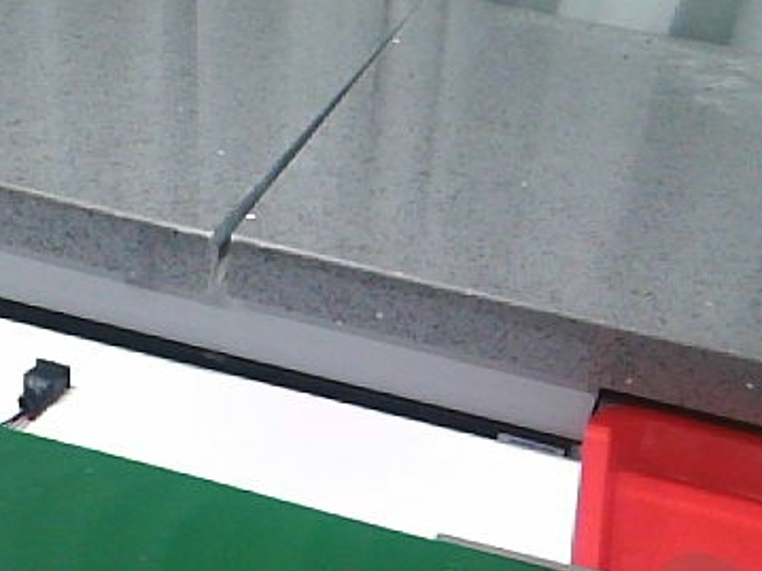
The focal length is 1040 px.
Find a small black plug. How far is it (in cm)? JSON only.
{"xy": [47, 381], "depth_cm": 59.3}
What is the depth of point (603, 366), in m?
0.56
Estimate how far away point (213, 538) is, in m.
0.42
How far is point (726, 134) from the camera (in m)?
0.82
